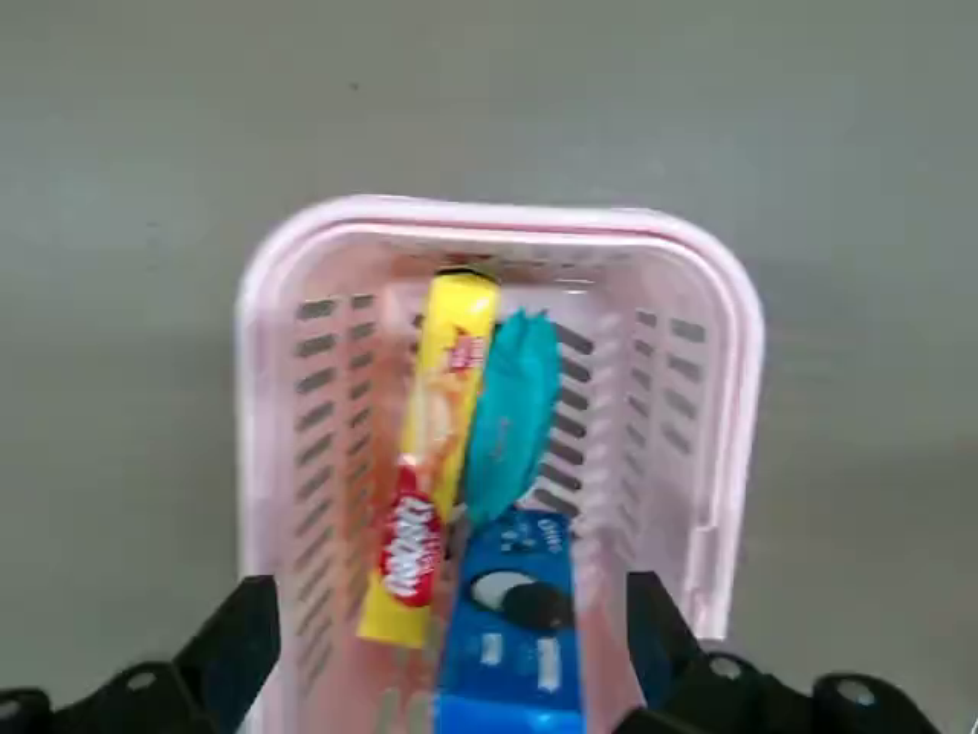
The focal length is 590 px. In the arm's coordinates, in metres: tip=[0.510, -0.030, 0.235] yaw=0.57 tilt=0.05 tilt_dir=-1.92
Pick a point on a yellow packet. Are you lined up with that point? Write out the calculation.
Yellow packet: at (463, 298)
Spot straight below the gripper: (491, 418)
Gap right in the picture ~ -0.010 m
Gap up in the picture ~ 0.068 m
Picture right, in the arm's axes = (cos(yaw), sin(yaw)) = (cos(0.57), sin(0.57)) = (0.842, 0.540)
Picture up, in the arm's axes = (-sin(yaw), cos(yaw)) = (-0.540, 0.842)
Move = gap right * picture right + gap up * picture up = -0.010 * (0.842, 0.540) + 0.068 * (-0.540, 0.842) = (-0.045, 0.052) m
New position = tip + move = (0.510, -0.030) + (-0.045, 0.052) = (0.465, 0.022) m
Distance to move = sqrt((-0.045)**2 + 0.052**2) = 0.069 m
Lined up (within 0.02 m)? 0.069 >= 0.02, so no
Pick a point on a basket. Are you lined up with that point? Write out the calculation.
Basket: at (653, 309)
Spot straight below the gripper: (491, 418)
Gap right in the picture ~ 0.086 m
Gap up in the picture ~ 0.061 m
Picture right, in the arm's axes = (cos(yaw), sin(yaw)) = (cos(0.57), sin(0.57)) = (0.842, 0.540)
Picture up, in the arm's axes = (-sin(yaw), cos(yaw)) = (-0.540, 0.842)
Move = gap right * picture right + gap up * picture up = 0.086 * (0.842, 0.540) + 0.061 * (-0.540, 0.842) = (0.039, 0.098) m
New position = tip + move = (0.510, -0.030) + (0.039, 0.098) = (0.549, 0.068) m
Distance to move = sqrt(0.039**2 + 0.098**2) = 0.105 m
Lined up (within 0.02 m)? 0.105 >= 0.02, so no
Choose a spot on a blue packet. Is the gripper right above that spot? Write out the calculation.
Blue packet: at (508, 676)
Spot straight below the gripper: (491, 418)
Gap right in the picture ~ 0.011 m
Gap up in the picture ~ -0.081 m
Picture right, in the arm's axes = (cos(yaw), sin(yaw)) = (cos(0.57), sin(0.57)) = (0.842, 0.540)
Picture up, in the arm's axes = (-sin(yaw), cos(yaw)) = (-0.540, 0.842)
Move = gap right * picture right + gap up * picture up = 0.011 * (0.842, 0.540) + (-0.081) * (-0.540, 0.842) = (0.053, -0.062) m
New position = tip + move = (0.510, -0.030) + (0.053, -0.062) = (0.563, -0.092) m
Distance to move = sqrt(0.053**2 + (-0.062)**2) = 0.082 m
Lined up (within 0.02 m)? 0.082 >= 0.02, so no
